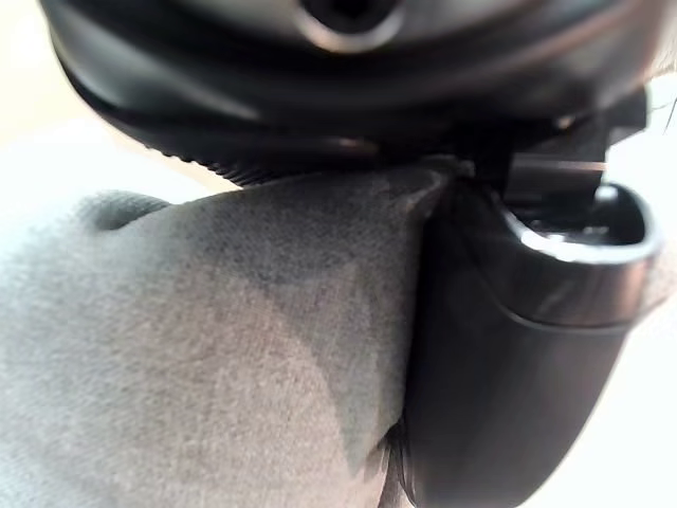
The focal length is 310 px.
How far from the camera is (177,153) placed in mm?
60

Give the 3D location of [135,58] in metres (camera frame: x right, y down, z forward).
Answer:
(-0.033, -0.032, 0.048)

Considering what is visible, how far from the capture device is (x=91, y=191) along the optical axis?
70 millimetres

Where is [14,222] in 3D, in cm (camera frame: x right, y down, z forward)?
(-7.0, -1.0, 6.4)

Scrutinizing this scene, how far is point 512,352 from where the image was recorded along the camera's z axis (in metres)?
0.05

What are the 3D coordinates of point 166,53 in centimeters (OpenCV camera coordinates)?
(-2.8, -3.2, 4.7)

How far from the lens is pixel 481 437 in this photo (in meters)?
0.06

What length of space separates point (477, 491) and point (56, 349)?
90mm

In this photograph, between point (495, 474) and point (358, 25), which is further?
point (495, 474)

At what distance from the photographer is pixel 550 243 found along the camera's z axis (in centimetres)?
4.6

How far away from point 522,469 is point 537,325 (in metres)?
0.03

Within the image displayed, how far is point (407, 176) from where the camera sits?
61 millimetres

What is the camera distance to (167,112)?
5.4cm

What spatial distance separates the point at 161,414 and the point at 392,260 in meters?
0.05

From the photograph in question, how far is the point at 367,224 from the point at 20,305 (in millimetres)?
69

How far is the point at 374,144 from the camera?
57 mm

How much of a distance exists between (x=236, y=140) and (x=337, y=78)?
0.84 inches

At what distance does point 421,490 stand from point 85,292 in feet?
0.28

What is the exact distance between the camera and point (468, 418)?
62mm
